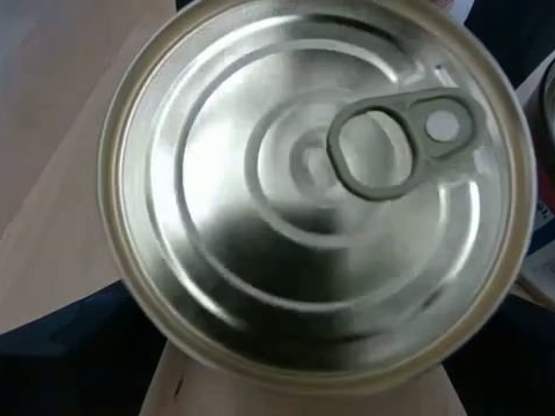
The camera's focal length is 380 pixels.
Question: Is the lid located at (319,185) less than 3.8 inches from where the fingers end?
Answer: yes

